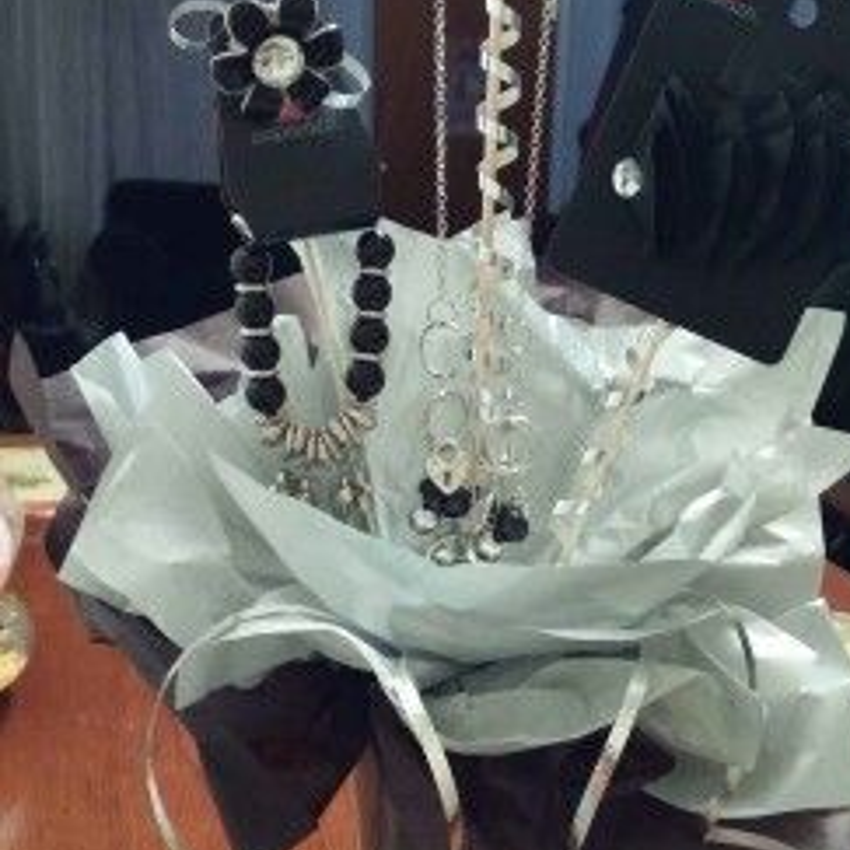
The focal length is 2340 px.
[request] Quick check: width of the black beaded necklace @ (358, 376), in cm?
[reply] 6.0 centimetres
[request] What distance separates the silver chain necklace @ (449, 337) from the camera, in cm?
[reply] 104.4 centimetres
[request] Tell me how far it is between the black beaded necklace @ (358, 376) and the jewelry display card @ (739, 145). In cm, please.
[reply] 18.8 centimetres
